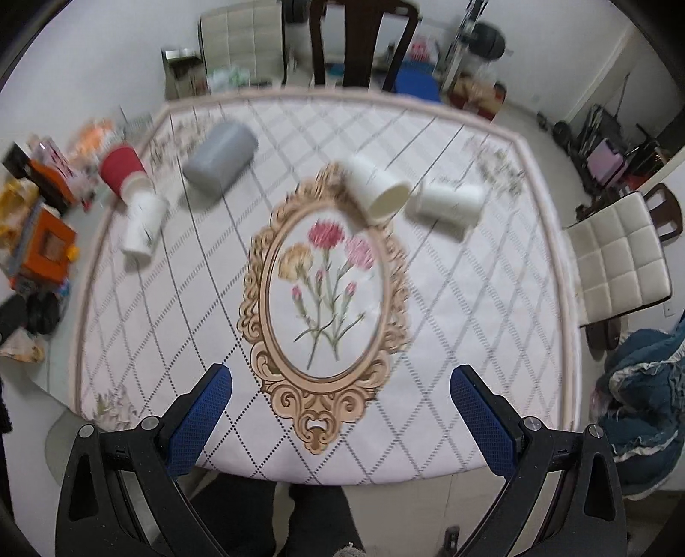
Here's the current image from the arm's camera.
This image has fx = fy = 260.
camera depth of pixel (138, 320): 29.9 centimeters
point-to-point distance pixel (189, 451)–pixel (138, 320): 32.9 centimeters
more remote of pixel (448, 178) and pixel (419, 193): pixel (448, 178)
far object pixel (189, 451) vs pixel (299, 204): pixel (299, 204)
